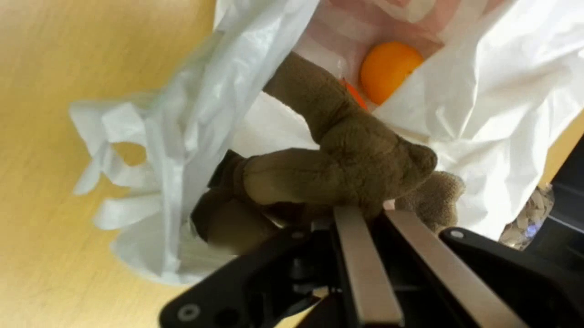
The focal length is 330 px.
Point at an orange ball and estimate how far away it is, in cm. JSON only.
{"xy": [389, 70], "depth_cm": 38.9}
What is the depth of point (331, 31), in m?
0.38
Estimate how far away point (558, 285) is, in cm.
9.5
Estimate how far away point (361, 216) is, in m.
0.13
